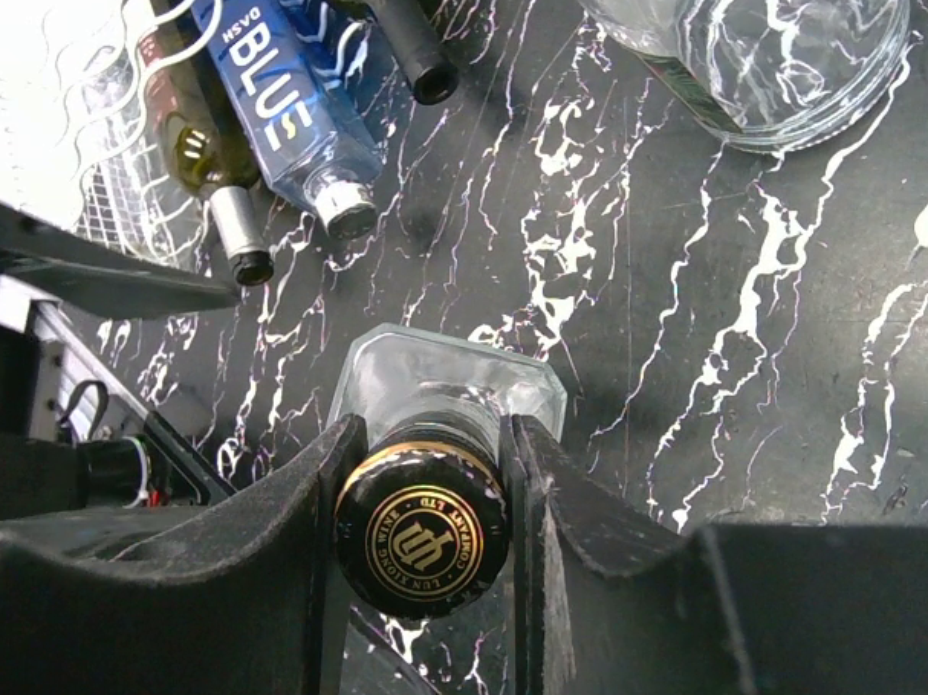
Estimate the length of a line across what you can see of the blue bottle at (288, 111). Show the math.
Real size ≈ 18.0 cm
Opposite edges: (221, 11), (368, 231)
Size in pixels = √((368 − 221)² + (231 − 11)²) = 265 px
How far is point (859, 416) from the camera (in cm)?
27.5
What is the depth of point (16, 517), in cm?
25.1
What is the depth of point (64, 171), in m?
0.647
